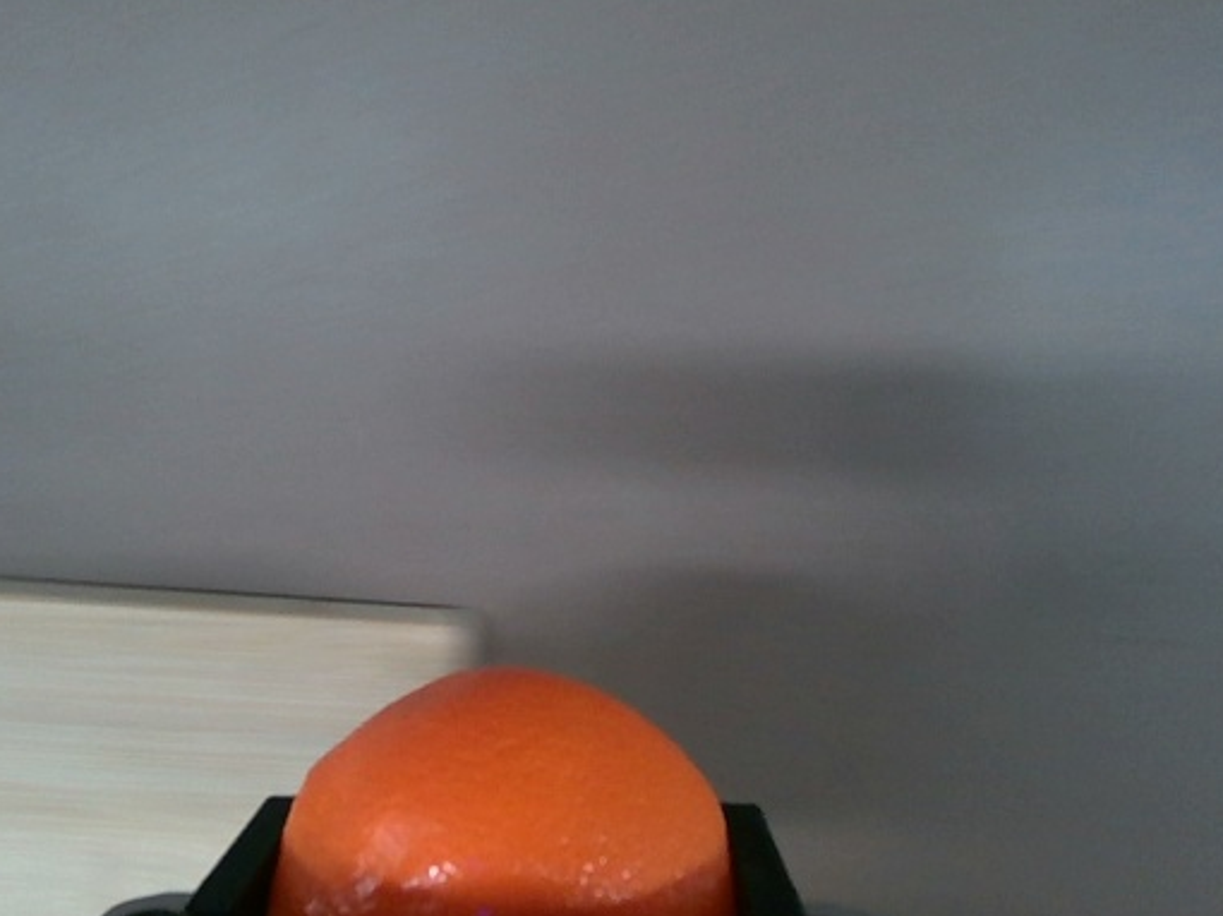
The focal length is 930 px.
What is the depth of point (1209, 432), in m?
0.26
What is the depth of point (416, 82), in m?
0.23
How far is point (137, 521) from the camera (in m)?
0.26
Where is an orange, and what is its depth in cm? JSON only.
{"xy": [502, 895], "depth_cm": 12.0}
